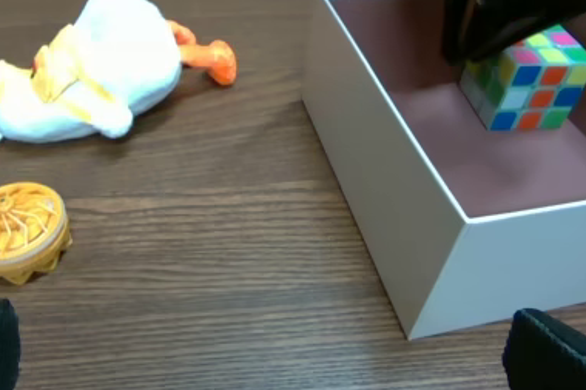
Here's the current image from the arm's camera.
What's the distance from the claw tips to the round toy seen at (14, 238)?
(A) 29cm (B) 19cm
B
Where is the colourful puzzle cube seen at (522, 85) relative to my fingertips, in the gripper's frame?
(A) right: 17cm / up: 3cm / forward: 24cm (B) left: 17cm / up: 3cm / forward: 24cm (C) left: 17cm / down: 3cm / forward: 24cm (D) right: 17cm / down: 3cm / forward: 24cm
D
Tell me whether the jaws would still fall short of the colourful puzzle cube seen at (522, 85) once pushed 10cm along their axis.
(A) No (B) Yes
B
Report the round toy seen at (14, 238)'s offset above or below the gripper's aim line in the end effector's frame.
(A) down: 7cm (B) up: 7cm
A
